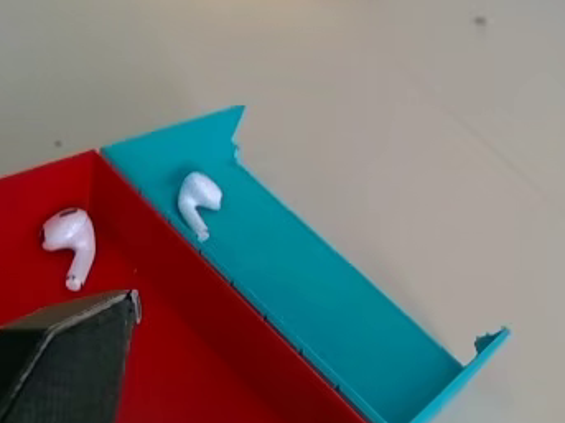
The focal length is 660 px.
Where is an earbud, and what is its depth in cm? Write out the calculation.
Position in the image: (198, 191)
Endpoints: (189, 224), (208, 178)
Span in the image = √((208 − 189)² + (224 − 178)²) = 50 px
Physical span ≈ 2.2 cm
Distance from the camera = focal length × physical span ÷ span in the image = 660 × 2.2 ÷ 50 = 29.0 cm
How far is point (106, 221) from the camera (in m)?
0.252
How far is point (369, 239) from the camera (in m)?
0.333
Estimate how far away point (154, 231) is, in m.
0.240
